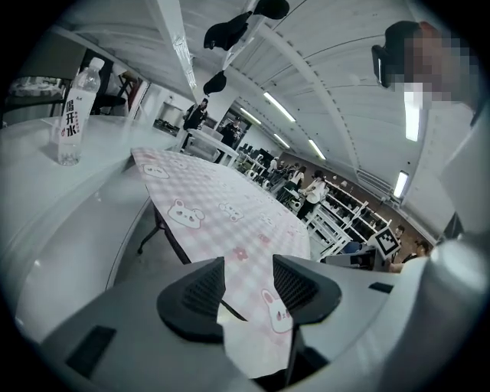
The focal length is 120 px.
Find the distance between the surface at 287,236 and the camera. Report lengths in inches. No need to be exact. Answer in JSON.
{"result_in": 17}
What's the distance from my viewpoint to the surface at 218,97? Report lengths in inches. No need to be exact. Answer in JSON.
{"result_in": 139}
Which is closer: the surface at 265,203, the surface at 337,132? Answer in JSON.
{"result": "surface at 265,203"}
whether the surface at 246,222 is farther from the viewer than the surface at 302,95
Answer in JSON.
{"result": false}
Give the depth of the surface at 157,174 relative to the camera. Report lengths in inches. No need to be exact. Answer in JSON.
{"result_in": 11}
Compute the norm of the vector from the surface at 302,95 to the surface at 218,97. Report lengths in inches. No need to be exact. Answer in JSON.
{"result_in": 122}
